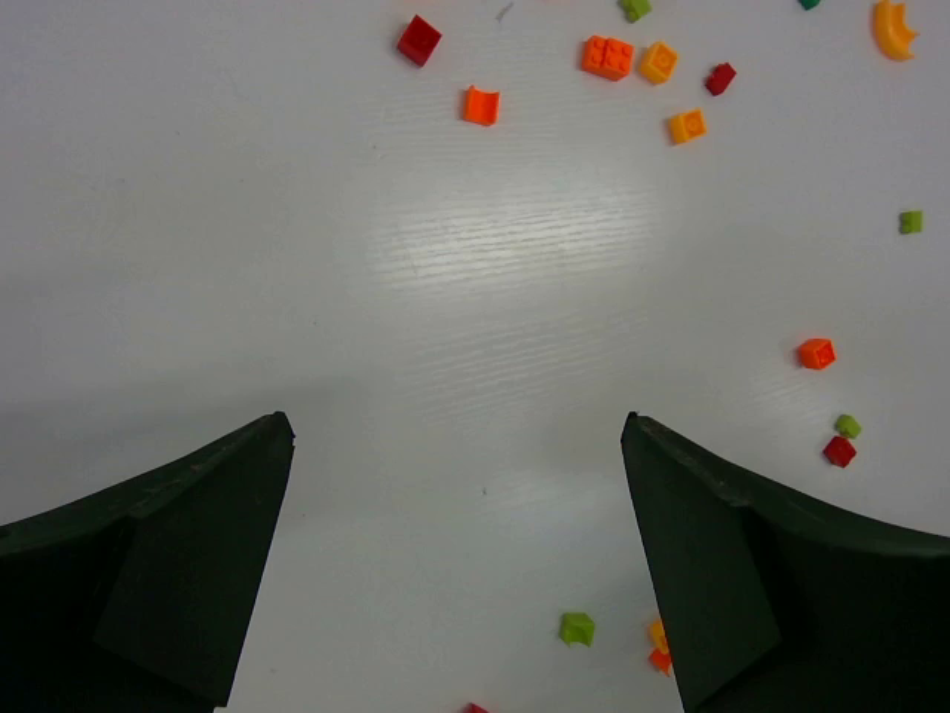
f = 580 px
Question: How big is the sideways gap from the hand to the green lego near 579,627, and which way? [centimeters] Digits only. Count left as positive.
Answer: -6.8

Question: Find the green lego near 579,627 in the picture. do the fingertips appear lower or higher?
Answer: higher

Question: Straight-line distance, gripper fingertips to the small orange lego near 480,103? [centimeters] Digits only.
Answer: 21.3

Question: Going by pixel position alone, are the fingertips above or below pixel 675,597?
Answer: above

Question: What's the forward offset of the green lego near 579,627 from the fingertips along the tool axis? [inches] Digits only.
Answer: 0.8

